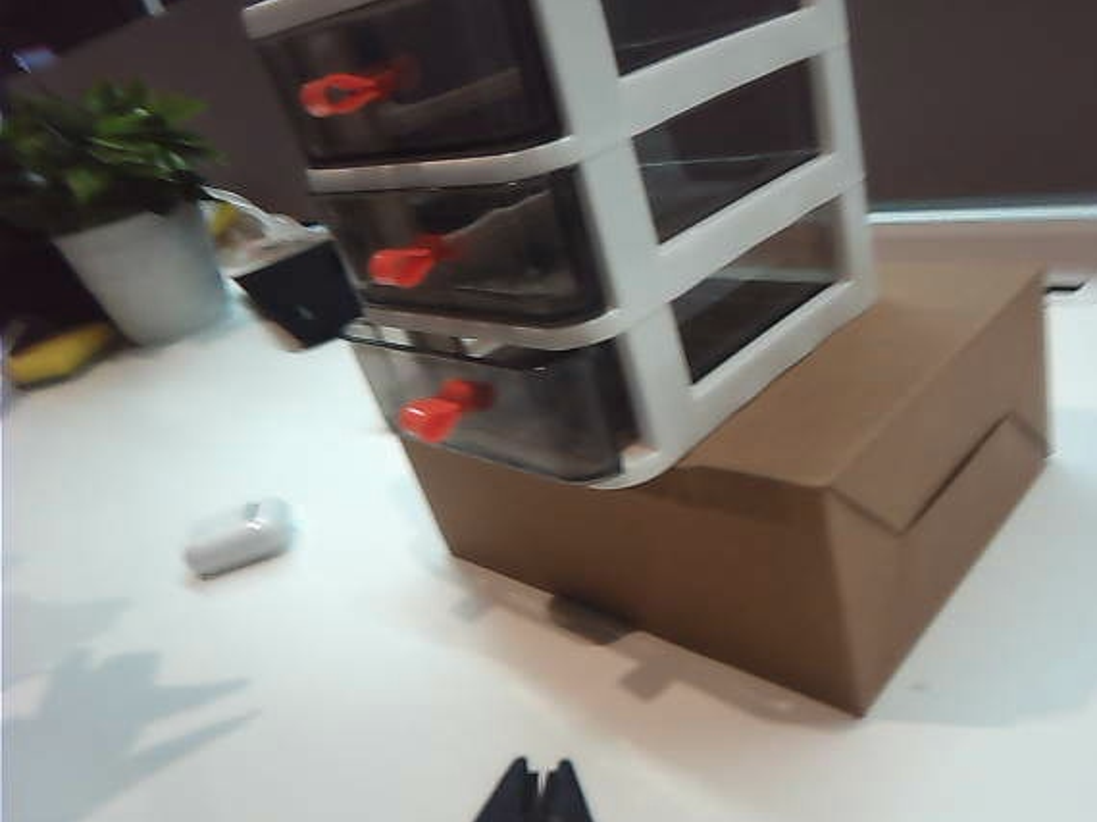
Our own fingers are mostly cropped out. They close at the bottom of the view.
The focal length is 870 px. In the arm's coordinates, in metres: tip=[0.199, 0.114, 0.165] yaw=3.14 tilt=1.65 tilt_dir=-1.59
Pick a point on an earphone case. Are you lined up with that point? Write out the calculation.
Earphone case: pixel (241, 538)
Spot straight below the gripper: below the image
Error right in the image: about -0.243 m
Error up in the image: about 0.337 m
Image right, in the arm's axes = (cos(yaw), sin(yaw)) = (cos(3.14), sin(3.14)) = (-1.000, 0.002)
Image up, in the arm's axes = (-sin(yaw), cos(yaw)) = (-0.002, -1.000)
Move = error right * image right + error up * image up = -0.243 * (-1.000, 0.002) + 0.337 * (-0.002, -1.000) = (0.242, -0.337) m
Target = tip + move = (0.199, 0.114) + (0.242, -0.337) = (0.441, -0.223) m
Length of the move = sqrt(0.242^2 + (-0.337)^2) = 0.415 m
Lined up (within 0.02 m)? 0.415 >= 0.02, so no
